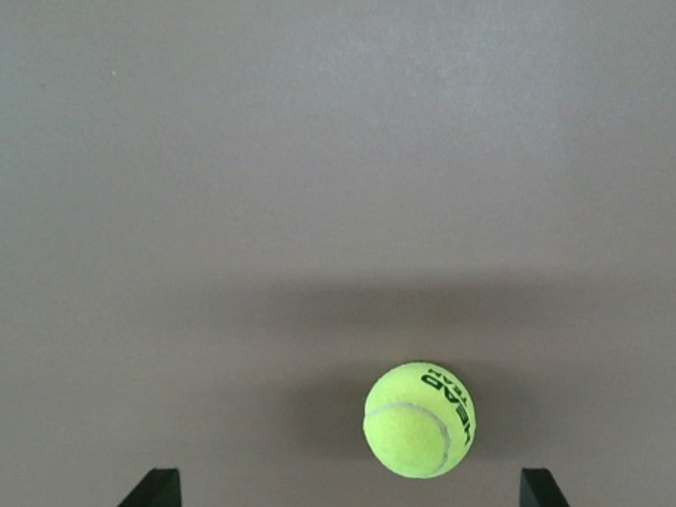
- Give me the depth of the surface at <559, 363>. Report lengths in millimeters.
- Approximately 351 mm
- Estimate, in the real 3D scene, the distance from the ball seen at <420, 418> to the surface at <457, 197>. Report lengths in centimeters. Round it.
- Approximately 13 cm
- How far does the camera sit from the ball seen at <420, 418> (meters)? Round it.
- Approximately 0.31 m
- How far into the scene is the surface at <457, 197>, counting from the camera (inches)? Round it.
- Approximately 14 in
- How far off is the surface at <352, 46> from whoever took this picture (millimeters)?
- Approximately 340 mm
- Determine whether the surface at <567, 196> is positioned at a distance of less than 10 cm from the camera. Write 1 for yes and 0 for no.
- 0
